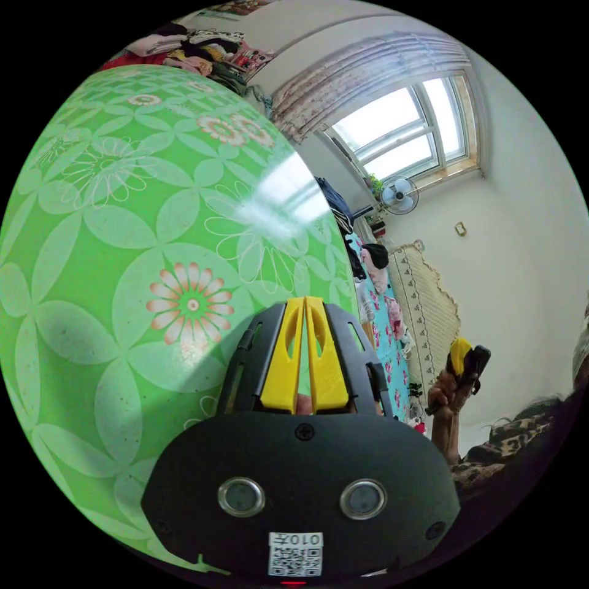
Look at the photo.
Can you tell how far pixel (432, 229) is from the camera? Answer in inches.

Around 103.9in.

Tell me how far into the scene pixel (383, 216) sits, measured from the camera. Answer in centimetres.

318.5cm, roughly.

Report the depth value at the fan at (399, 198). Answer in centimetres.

Somewhere near 220.0cm.

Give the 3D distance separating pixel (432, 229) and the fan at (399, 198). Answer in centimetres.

118.4cm or so.

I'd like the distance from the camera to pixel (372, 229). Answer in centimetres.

Somewhere near 337.5cm.

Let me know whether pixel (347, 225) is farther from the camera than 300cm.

Nope.

